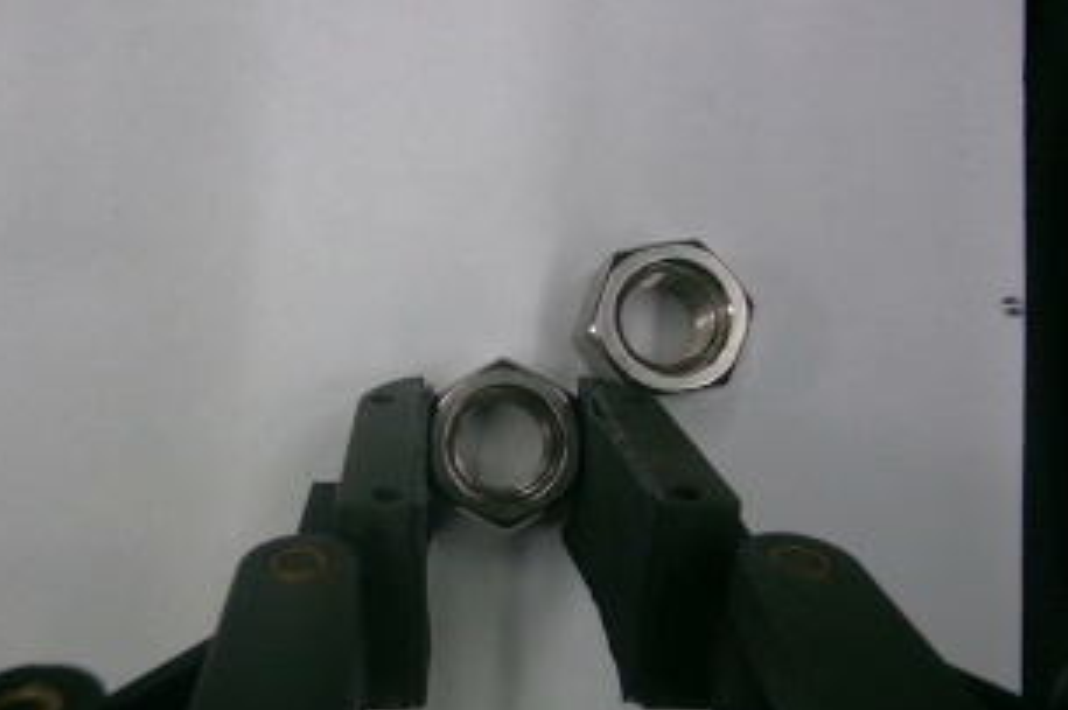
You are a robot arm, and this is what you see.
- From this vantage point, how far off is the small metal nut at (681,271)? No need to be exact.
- Approx. 4in
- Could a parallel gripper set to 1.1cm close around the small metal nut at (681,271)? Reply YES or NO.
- NO
